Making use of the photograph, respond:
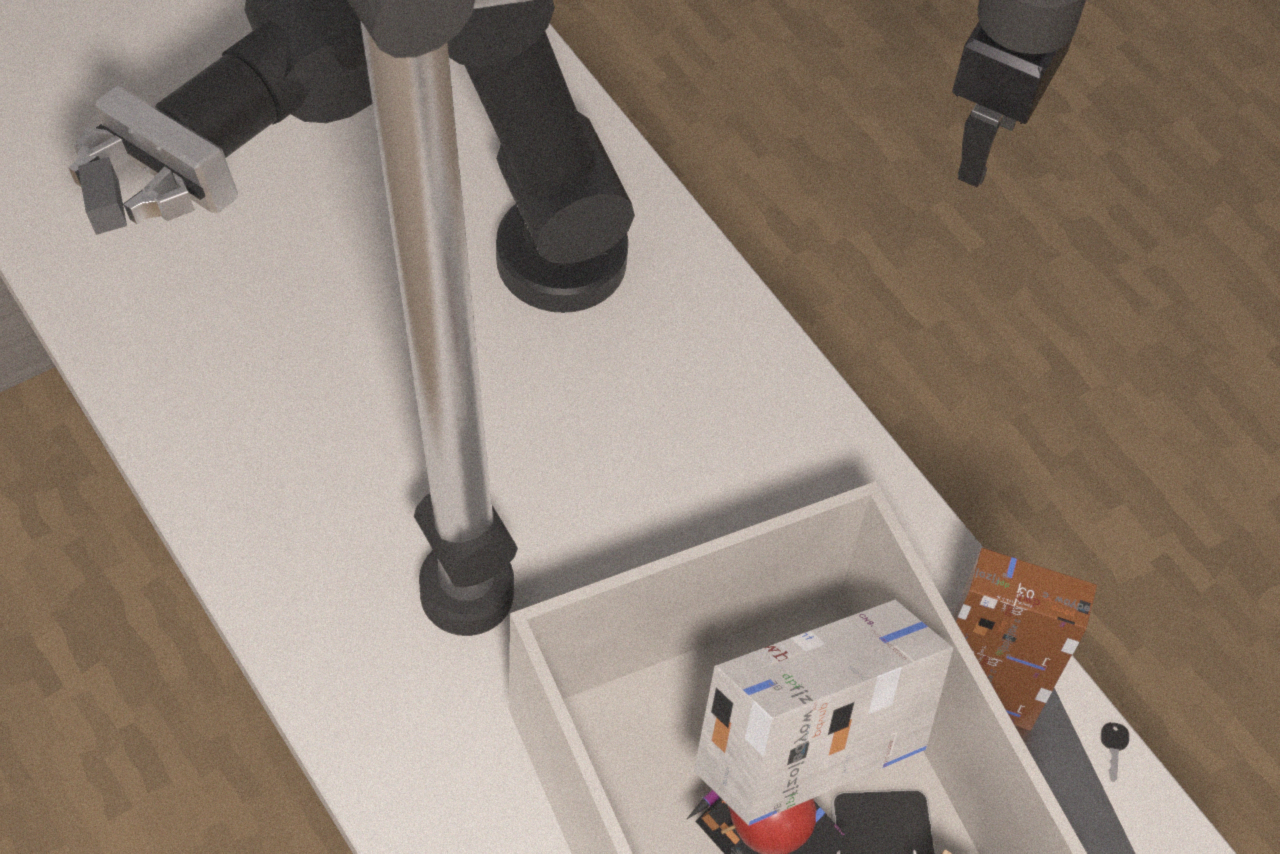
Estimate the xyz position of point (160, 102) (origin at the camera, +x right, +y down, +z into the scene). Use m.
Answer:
(-0.367, -0.249, 1.587)

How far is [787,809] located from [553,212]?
0.557 metres

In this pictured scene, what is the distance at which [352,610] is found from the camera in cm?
168.5

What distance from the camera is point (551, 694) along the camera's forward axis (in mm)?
1471

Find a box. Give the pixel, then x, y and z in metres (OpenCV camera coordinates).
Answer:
[1022,628], at (0.283, 0.149, 1.535)

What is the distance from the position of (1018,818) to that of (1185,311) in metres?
1.427

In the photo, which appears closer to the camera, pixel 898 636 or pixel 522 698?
pixel 898 636

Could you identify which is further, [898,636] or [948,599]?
[948,599]

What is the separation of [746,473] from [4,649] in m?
1.076

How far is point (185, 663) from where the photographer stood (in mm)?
2424

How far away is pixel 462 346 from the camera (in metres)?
1.346

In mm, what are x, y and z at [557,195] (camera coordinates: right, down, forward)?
(-69, -194, 1735)

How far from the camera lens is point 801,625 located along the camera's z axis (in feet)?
5.574

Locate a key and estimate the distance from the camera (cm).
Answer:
[1114, 744], 166.0 cm

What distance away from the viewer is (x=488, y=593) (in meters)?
1.661

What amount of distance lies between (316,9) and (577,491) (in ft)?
1.485

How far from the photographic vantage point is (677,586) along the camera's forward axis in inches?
61.59

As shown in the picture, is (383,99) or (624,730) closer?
(383,99)

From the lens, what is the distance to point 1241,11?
10.110 feet
